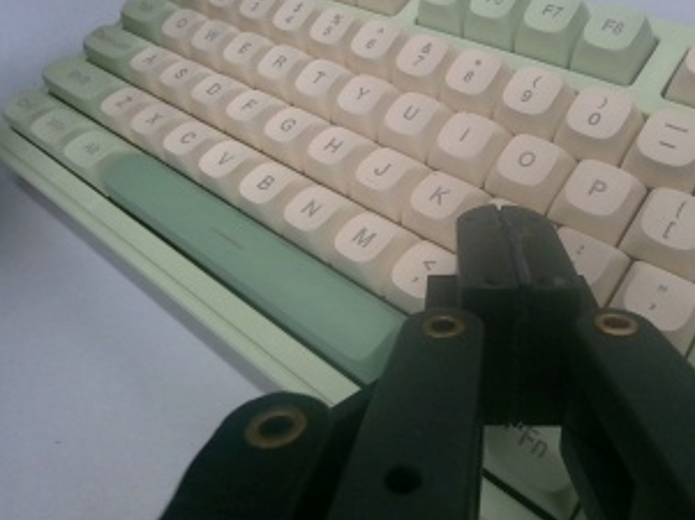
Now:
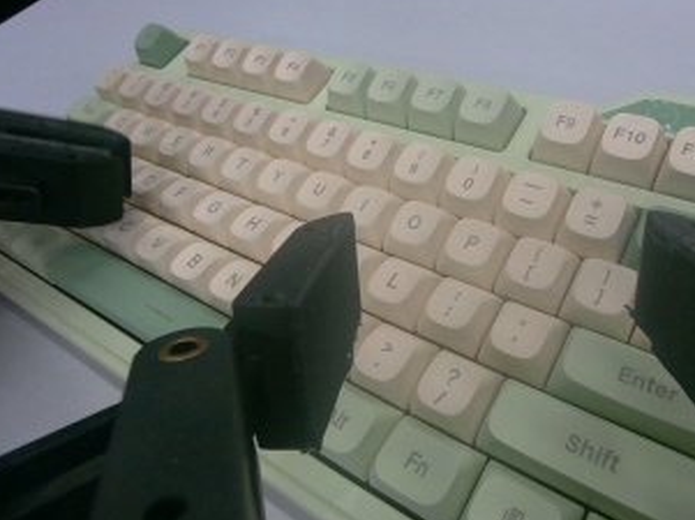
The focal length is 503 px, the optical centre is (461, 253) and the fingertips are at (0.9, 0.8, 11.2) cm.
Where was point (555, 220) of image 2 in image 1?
out of view
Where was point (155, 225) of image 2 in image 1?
[220, 140]
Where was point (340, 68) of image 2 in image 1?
out of view
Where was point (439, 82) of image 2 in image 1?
out of view
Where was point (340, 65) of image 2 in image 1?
out of view
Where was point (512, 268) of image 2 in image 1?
[647, 222]
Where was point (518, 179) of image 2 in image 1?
[658, 118]
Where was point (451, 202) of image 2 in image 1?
[569, 138]
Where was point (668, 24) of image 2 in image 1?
out of view
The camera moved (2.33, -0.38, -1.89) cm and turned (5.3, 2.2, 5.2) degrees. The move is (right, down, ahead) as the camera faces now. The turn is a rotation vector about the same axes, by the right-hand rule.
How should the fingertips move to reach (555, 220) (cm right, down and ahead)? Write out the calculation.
Same point in image 1: out of view, so can't triangulate
Depth by eye ≈ 13.6 cm
Right of the camera = (x − centre x) × depth ÷ focal length = (555 − 461) × 13.6 ÷ 503 = 2.5 cm
Down from the camera = (y − centre y) × depth ÷ focal length = (220 − 253) × 13.6 ÷ 503 = -0.9 cm
Offset = (right, down, depth) − fingertips = (2.5, -0.9, 13.6) − (0.9, 0.8, 11.2) = (1.6, -1.7, 2.4) cm
Would the fingertips close on that exact spot? no
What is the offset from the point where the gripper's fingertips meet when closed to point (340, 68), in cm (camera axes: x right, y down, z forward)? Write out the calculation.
Same point in image 1: out of view, so can't triangulate
Depth by eye ≈ 18.6 cm
Right of the camera = (x − centre x) × depth ÷ focal length = (340 − 461) × 18.6 ÷ 503 = -4.5 cm
Down from the camera = (y − centre y) × depth ÷ focal length = (68 − 253) × 18.6 ÷ 503 = -6.8 cm
Offset = (right, down, depth) − fingertips = (-4.5, -6.8, 18.6) − (0.9, 0.8, 11.2) = (-5.4, -7.6, 7.4) cm
Would the fingertips close on that exact spot? no
